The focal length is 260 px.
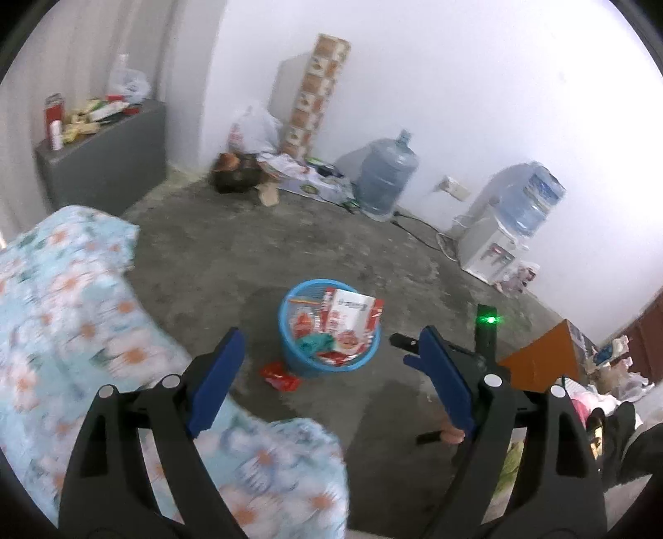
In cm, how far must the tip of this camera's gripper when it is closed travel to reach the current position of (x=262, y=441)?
15.4

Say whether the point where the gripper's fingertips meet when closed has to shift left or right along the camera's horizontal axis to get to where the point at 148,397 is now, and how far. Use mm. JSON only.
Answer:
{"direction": "left", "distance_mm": 59}

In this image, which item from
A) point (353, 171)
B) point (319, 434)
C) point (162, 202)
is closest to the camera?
point (319, 434)

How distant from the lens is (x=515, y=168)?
107.7 cm

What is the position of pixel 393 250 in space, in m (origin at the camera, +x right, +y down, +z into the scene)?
(0.293, -0.065, 1.215)

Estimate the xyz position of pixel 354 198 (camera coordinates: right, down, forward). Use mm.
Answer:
(109, -341, 1296)

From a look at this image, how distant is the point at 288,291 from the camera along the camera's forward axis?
0.878 metres

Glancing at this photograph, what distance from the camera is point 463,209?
1366mm

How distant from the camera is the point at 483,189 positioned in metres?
1.238

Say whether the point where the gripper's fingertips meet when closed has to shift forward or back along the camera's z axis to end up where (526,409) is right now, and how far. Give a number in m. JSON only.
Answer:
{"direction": "back", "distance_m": 0.075}

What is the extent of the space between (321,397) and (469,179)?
51.53 inches

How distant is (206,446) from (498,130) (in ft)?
5.080

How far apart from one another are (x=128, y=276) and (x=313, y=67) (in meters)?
1.170

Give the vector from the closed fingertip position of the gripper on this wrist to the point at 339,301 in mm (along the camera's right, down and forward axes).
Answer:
(19, 66, 547)

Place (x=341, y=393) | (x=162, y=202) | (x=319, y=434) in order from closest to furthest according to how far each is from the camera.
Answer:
(x=319, y=434), (x=341, y=393), (x=162, y=202)

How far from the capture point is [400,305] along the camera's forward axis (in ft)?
3.304

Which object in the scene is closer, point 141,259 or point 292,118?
point 141,259

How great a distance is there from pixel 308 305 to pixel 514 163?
51.97 inches

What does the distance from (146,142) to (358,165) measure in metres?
1.121

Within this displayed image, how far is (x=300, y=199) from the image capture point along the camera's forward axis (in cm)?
123.1

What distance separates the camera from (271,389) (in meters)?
0.648

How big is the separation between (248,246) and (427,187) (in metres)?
1.035

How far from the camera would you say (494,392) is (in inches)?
2.48

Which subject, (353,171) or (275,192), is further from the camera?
(353,171)

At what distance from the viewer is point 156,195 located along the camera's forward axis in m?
0.931

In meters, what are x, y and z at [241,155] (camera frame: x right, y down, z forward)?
(-0.445, -0.527, 1.101)

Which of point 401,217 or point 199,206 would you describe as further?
point 401,217
